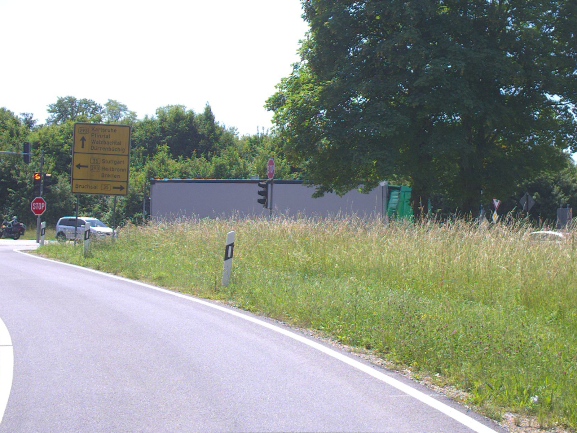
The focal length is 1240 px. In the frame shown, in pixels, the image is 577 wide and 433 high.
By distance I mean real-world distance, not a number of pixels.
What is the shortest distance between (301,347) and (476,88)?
25.5 metres

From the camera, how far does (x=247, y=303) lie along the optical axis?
1754 cm

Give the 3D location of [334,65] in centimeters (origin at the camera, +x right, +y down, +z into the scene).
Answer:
(152, -497, 4098)

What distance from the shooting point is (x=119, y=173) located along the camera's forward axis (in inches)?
1718

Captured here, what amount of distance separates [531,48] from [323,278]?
19544 mm

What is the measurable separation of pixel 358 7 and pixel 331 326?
25889 millimetres

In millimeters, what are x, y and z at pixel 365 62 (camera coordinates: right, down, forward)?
(2426, -4823, 38925)

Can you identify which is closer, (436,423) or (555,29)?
(436,423)

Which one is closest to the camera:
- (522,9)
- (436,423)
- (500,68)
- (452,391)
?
(436,423)

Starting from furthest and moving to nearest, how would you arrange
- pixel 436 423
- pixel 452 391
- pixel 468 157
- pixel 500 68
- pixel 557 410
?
pixel 468 157 → pixel 500 68 → pixel 452 391 → pixel 557 410 → pixel 436 423

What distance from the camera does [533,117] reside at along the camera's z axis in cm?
4000

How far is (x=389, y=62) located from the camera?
3824cm

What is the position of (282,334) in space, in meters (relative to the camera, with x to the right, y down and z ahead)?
(-0.07, 1.30, 13.76)

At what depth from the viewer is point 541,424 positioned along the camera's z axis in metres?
8.64

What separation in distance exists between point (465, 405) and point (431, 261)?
35.1 ft

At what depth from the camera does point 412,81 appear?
37.8m

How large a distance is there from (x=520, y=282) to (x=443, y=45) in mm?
22227

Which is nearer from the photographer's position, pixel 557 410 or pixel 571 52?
pixel 557 410

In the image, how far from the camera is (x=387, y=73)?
3841 centimetres

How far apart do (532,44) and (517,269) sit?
22.8 m

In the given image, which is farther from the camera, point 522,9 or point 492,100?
point 522,9

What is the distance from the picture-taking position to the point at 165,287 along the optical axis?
21122 mm

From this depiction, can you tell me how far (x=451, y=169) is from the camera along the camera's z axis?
1598 inches
